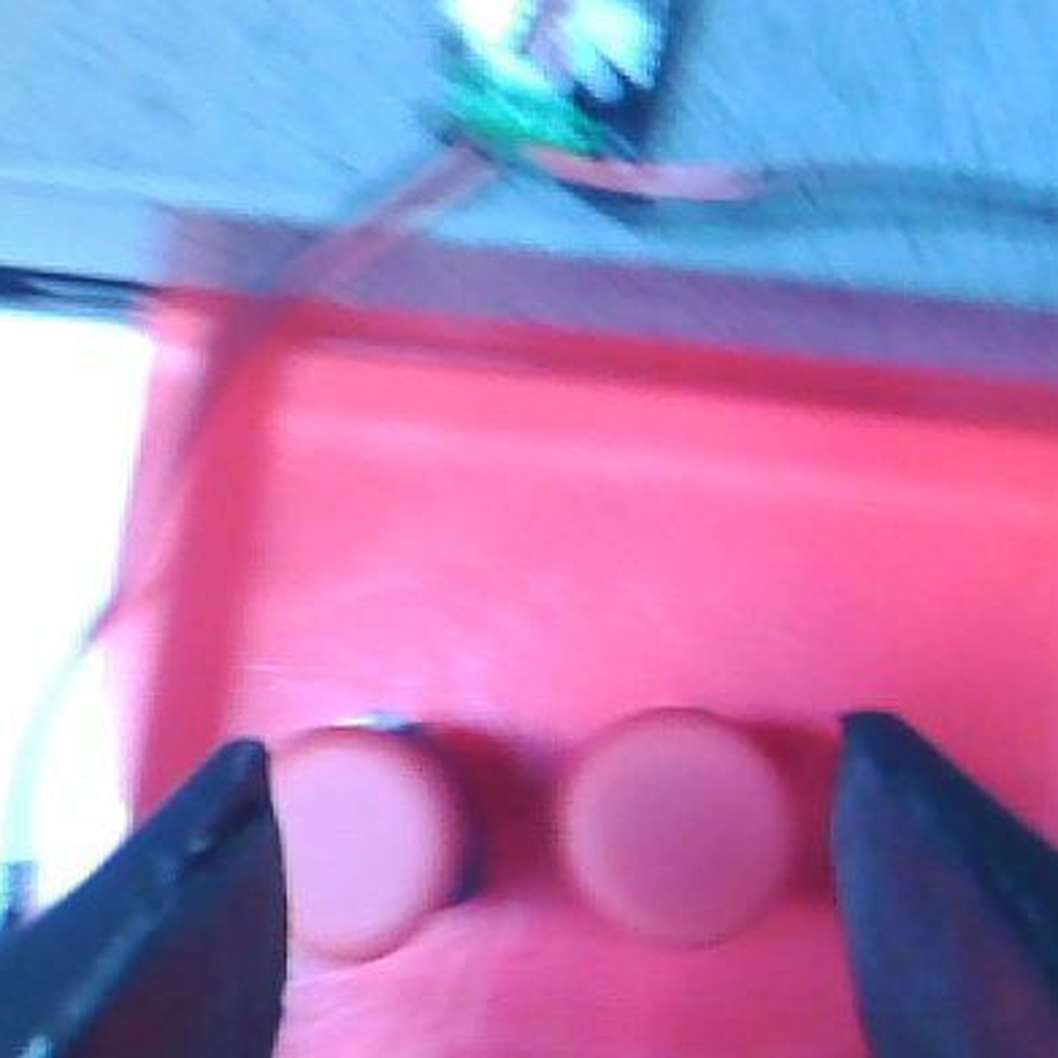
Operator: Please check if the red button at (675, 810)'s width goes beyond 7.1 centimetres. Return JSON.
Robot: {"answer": false}
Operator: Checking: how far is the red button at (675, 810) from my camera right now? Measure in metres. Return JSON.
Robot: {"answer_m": 0.217}
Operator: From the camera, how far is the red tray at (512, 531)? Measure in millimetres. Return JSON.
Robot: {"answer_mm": 303}
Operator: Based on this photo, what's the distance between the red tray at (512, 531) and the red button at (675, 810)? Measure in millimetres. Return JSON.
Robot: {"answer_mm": 99}
